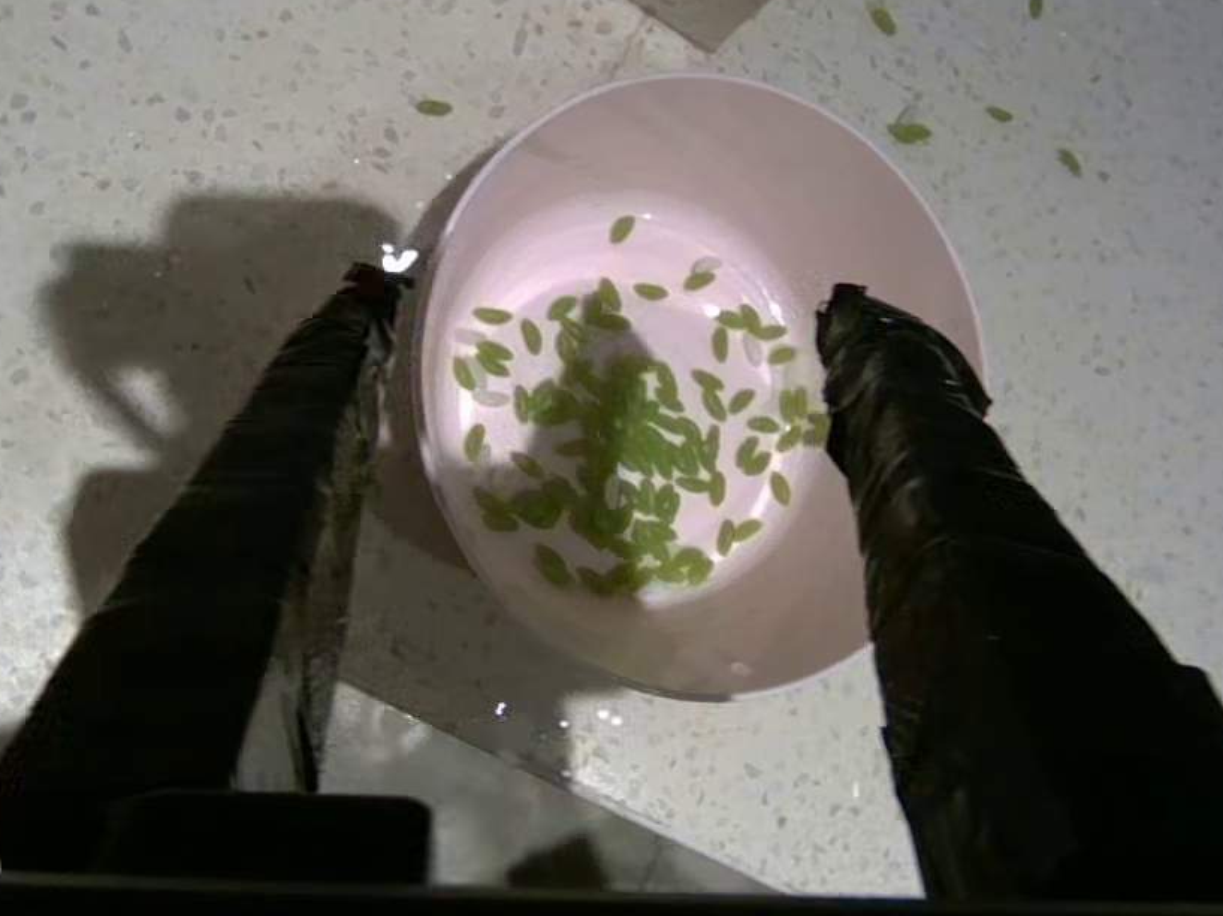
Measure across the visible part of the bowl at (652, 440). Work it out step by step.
Physical size ~ 12.5 cm
Edge pixels: (566, 650), (793, 97)
Size in pixels = sqrt((793 - 566)**2 + (650 - 97)**2) = 598 px
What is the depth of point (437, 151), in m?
0.23
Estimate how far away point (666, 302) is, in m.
0.24
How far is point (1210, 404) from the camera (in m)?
0.30
